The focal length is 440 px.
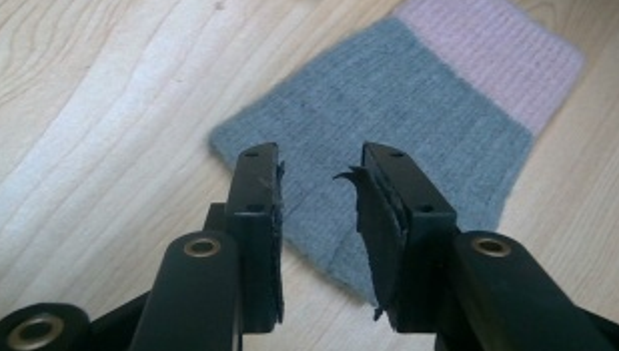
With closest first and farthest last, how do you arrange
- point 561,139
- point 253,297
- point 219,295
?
point 219,295 < point 253,297 < point 561,139

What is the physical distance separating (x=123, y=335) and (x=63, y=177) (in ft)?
0.38

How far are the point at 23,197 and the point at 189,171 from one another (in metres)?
0.06

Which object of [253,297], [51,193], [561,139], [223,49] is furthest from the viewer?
[561,139]

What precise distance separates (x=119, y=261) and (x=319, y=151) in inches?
3.42

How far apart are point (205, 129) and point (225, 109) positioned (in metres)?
0.01

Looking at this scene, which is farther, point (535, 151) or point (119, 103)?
point (535, 151)

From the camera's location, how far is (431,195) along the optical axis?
0.09 meters

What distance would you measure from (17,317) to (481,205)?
171 millimetres

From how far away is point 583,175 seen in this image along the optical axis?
0.21 meters

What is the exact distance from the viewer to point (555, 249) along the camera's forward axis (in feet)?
0.64

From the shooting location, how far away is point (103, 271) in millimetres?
153

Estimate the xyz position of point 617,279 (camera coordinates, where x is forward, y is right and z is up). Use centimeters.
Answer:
(19.8, 13.8, -4.7)

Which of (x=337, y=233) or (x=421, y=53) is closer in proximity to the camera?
(x=337, y=233)

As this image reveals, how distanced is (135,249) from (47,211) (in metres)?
0.04

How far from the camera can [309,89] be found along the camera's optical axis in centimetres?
18.3

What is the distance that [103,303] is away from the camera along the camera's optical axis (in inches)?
5.90

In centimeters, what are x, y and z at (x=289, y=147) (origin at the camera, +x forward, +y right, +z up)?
(17.4, -0.8, 1.1)

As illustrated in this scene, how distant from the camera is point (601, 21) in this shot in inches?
9.45

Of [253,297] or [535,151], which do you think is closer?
[253,297]

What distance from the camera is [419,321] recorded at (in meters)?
0.09

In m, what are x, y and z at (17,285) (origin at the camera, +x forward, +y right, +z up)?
(0.146, -0.102, -0.039)

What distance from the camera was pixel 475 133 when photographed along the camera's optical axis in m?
0.20
